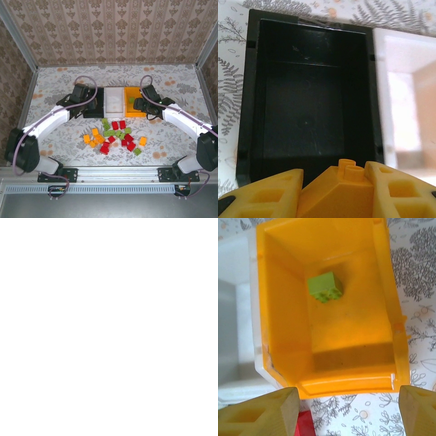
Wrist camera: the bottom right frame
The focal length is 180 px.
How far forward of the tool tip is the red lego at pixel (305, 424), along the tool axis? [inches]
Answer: 2.7 in
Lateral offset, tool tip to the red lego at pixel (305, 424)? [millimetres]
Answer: 49 mm to the left
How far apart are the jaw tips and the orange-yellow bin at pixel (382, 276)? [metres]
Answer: 0.090 m
